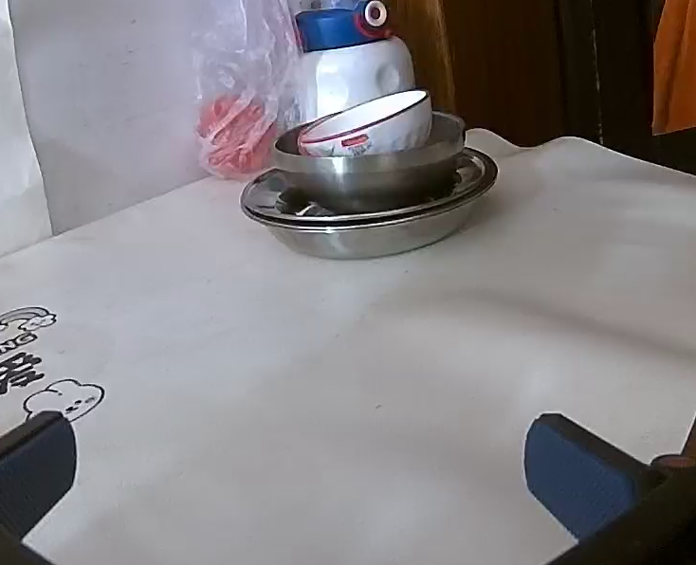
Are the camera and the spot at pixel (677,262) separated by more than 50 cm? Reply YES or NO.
NO

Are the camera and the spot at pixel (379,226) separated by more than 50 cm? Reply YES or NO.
NO

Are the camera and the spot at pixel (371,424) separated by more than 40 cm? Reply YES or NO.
NO

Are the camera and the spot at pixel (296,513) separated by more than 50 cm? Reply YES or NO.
NO

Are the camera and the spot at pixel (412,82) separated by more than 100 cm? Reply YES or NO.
NO

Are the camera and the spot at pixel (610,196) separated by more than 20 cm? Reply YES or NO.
YES

